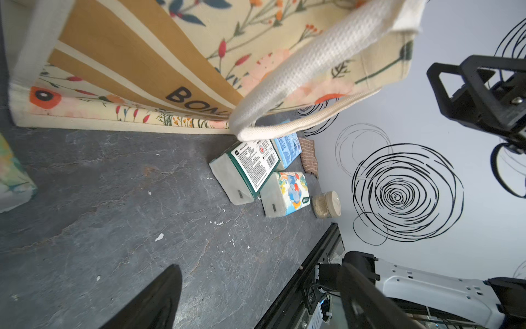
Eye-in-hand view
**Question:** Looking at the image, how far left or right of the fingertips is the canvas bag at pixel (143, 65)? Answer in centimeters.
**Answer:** Left by 8.6 centimeters.

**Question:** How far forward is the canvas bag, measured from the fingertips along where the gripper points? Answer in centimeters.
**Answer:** 8.9 centimeters.

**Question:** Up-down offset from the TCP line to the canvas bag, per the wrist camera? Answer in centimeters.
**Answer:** Up by 8.9 centimeters.

